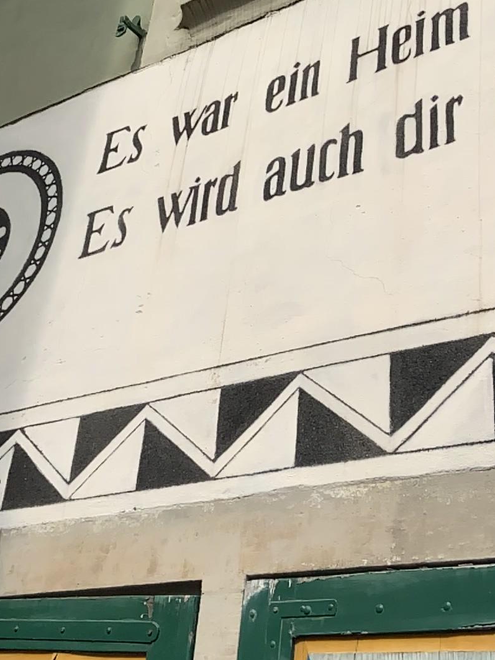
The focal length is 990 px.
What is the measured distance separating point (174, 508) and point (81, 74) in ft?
5.03

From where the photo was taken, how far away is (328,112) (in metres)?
2.25

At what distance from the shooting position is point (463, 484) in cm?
168

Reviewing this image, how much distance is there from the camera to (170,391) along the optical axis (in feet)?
7.15

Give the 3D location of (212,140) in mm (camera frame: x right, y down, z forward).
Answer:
(-88, -473, 2470)

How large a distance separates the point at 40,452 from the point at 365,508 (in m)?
0.89

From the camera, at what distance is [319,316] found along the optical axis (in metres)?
2.02

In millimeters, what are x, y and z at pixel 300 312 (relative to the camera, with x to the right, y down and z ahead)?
(110, -36, 2052)

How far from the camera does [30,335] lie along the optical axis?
2.57 m

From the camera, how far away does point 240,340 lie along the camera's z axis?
6.95 ft

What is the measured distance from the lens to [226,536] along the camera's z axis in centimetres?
193

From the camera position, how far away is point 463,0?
2138 millimetres

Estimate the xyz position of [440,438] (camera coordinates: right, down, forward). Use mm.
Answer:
(338, 190, 1737)

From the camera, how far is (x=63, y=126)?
2.94m
